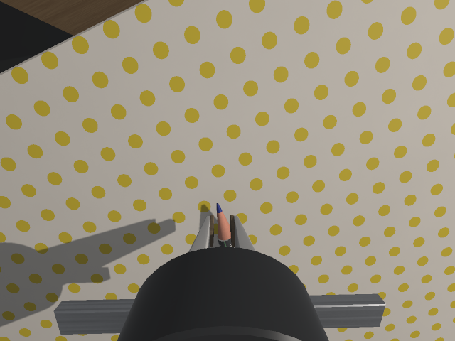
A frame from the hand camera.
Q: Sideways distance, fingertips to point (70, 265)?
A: left: 14.0 centimeters
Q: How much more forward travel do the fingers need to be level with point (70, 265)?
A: approximately 2.8 centimeters
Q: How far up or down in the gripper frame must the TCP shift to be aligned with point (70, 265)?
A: down: 5.9 centimeters
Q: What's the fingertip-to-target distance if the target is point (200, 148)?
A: approximately 6.1 centimeters
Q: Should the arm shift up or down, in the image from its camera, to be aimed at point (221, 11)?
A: up
